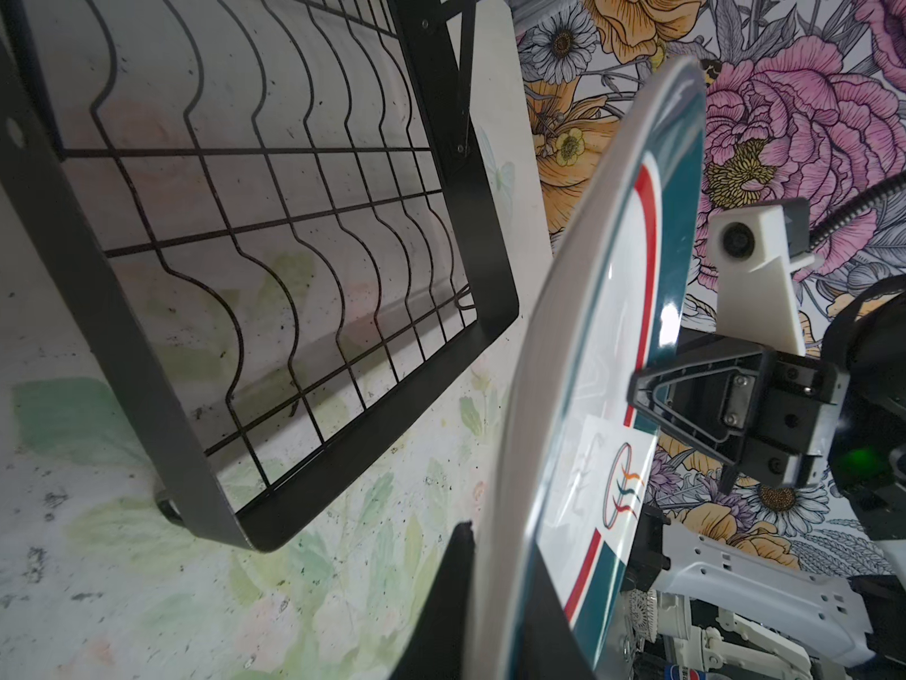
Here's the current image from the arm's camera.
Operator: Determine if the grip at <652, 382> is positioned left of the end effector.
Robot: nope
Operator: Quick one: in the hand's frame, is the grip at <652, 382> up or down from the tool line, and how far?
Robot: down by 0.025 m
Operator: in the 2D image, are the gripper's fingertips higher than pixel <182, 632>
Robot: yep
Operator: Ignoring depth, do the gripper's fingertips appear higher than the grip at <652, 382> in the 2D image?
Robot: nope
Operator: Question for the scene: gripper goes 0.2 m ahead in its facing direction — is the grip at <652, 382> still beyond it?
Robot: nope
